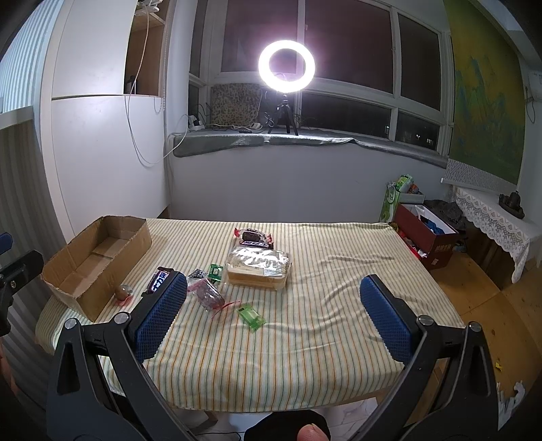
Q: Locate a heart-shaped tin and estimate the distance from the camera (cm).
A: heart-shaped tin not visible
Q: how far past point (390, 310) is point (232, 330), depth-wise
Measure in cm.
A: about 18.6 cm
